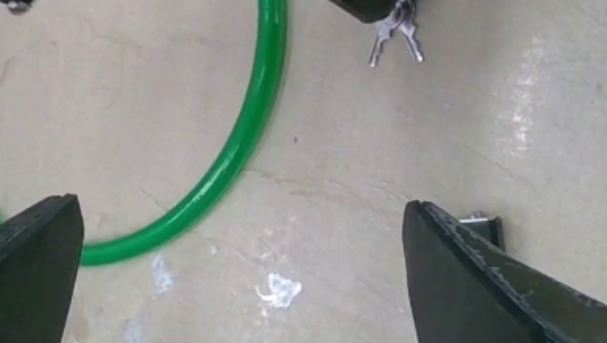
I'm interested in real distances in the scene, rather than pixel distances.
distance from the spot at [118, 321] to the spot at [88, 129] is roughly 10.6 cm
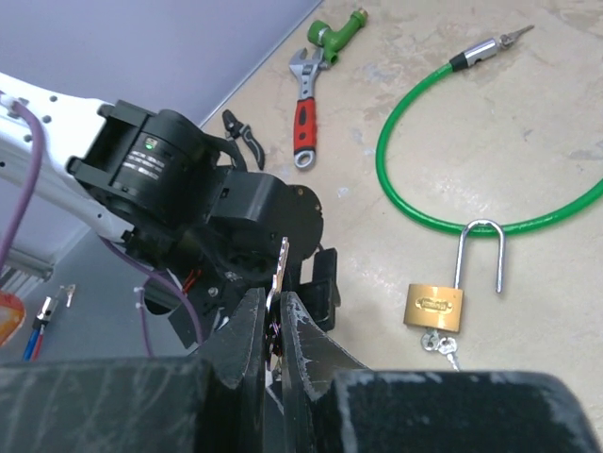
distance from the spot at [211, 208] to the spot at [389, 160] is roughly 34.0 cm
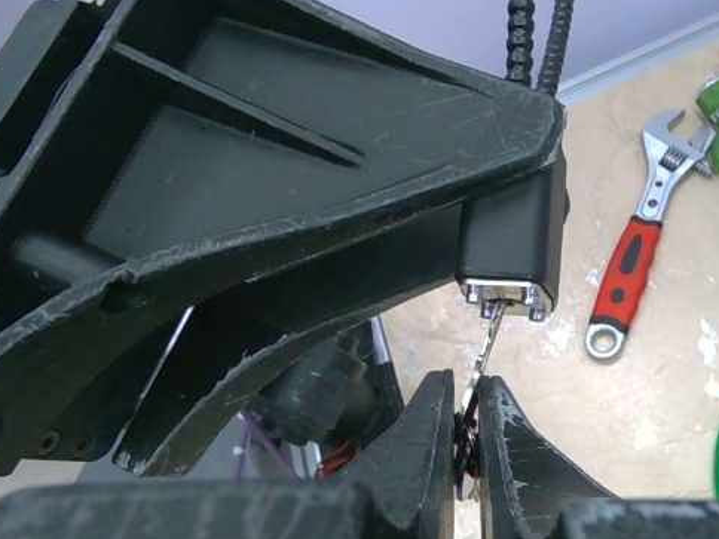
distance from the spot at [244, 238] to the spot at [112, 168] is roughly 3.4 cm
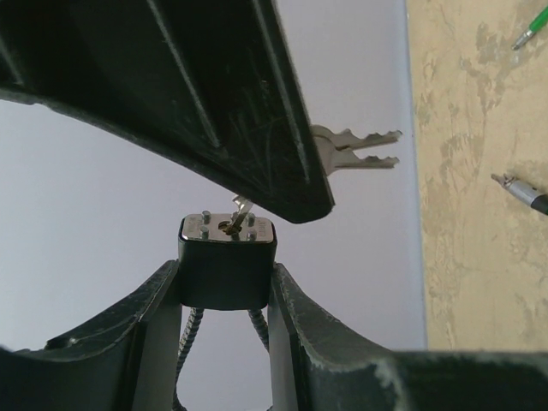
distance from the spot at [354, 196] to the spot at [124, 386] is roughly 73.9 cm
